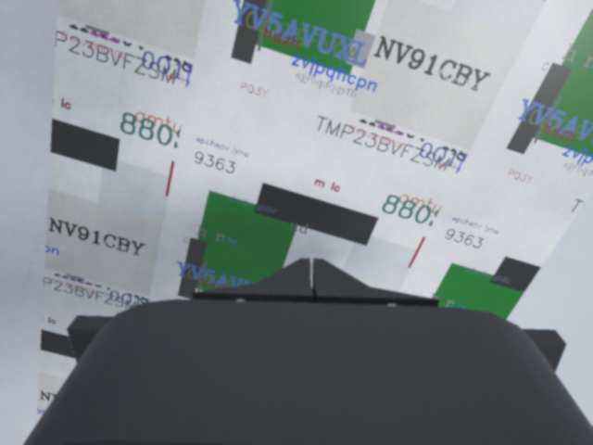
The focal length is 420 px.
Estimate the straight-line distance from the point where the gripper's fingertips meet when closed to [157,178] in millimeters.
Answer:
74

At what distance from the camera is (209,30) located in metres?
0.145

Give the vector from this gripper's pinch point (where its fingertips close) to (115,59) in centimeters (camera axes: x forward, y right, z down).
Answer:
(0.6, -7.1, -7.4)

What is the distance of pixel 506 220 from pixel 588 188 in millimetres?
32

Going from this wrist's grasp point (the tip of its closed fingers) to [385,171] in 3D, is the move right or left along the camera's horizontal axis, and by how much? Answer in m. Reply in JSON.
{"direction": "right", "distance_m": 0.030}

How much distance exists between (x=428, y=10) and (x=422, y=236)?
8.6cm

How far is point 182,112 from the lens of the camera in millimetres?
157

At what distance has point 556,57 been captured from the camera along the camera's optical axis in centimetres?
14.4

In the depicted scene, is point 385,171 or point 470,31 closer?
point 470,31

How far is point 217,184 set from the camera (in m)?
0.169

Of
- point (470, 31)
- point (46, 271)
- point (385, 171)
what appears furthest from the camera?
point (46, 271)

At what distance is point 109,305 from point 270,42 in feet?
0.459

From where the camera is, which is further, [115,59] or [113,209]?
[113,209]

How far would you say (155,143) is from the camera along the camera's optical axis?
6.41 inches

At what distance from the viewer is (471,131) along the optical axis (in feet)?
0.512

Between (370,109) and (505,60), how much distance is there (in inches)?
1.92

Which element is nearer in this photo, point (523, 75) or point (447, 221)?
point (523, 75)

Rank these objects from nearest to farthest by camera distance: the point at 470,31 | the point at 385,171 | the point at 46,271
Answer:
1. the point at 470,31
2. the point at 385,171
3. the point at 46,271

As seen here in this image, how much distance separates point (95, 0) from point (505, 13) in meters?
0.139

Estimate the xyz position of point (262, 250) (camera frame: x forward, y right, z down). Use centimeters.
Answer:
(18.2, -1.5, 1.2)

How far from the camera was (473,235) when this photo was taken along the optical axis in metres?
0.175

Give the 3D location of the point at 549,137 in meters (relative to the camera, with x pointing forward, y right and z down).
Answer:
(0.156, 0.095, -0.032)

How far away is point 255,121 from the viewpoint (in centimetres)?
15.8

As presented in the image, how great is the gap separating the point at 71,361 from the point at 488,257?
20.9 cm

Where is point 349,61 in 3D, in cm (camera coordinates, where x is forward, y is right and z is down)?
(14.7, 1.9, -5.7)

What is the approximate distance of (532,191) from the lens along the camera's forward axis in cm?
16.5
